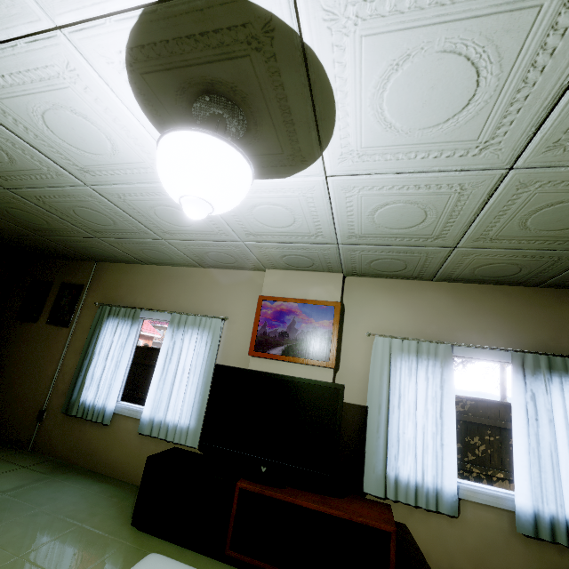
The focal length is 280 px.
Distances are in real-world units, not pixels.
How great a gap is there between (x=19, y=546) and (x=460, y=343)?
165 inches

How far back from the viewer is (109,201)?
2588 millimetres

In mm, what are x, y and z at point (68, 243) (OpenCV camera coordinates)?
(-3002, -576, 3961)

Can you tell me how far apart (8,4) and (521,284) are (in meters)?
4.18

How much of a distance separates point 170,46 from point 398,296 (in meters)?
3.03

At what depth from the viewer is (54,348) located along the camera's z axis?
436 cm

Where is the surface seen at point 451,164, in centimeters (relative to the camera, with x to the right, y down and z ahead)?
(92, -66, 157)

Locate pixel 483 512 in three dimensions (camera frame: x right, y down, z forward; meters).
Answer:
(1.79, 2.06, 2.56)

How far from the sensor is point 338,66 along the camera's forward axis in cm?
116

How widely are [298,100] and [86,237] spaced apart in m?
3.48

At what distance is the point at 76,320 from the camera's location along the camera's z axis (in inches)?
174

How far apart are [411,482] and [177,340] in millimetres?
3089

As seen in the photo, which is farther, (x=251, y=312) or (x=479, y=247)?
(x=251, y=312)

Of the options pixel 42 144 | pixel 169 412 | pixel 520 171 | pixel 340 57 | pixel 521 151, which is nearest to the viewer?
pixel 340 57

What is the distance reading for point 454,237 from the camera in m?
2.30

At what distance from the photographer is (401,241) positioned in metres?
2.49

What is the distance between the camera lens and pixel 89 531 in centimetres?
248

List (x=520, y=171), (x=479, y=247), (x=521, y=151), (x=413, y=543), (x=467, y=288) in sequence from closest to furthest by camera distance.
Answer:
(x=521, y=151), (x=520, y=171), (x=479, y=247), (x=413, y=543), (x=467, y=288)

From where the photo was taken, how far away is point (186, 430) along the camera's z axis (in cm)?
343

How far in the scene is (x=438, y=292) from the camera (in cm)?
323

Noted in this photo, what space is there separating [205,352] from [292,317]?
1.23 metres

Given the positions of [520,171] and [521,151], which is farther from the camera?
[520,171]
